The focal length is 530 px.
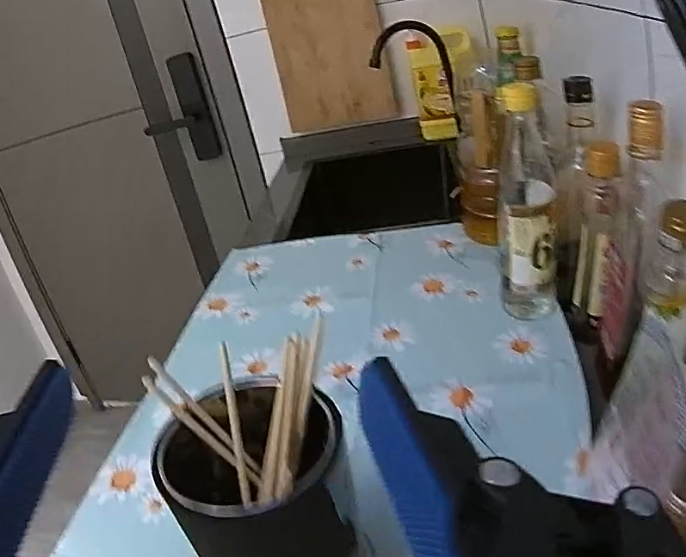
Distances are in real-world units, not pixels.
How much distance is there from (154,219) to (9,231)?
54.1cm

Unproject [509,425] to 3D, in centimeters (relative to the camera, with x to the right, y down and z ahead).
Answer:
(15.3, 13.0, 44.7)

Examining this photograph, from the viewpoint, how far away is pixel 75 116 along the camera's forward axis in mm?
1261

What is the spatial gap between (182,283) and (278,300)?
0.913 meters

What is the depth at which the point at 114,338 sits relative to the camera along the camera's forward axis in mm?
1673

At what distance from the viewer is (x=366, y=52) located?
1103 mm

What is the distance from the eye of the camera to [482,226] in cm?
72.1

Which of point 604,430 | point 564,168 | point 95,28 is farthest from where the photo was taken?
point 95,28

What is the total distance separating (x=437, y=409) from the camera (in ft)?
1.591

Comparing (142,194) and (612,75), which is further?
(142,194)

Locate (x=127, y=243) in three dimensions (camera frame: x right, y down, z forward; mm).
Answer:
(-629, -101, 1463)

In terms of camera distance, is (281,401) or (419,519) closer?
(419,519)

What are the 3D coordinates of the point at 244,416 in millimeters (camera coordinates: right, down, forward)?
(-59, 87, 320)

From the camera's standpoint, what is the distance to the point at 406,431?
105mm

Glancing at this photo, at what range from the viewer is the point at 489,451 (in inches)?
16.93

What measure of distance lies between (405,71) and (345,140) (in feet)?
0.700

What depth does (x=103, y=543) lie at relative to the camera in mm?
386

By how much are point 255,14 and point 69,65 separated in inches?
21.16

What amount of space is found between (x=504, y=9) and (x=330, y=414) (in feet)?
2.739

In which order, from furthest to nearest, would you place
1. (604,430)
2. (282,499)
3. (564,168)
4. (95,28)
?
(95,28)
(564,168)
(604,430)
(282,499)

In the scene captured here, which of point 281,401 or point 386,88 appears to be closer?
point 281,401

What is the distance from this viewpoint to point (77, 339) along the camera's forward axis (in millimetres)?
1696

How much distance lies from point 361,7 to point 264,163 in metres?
0.457
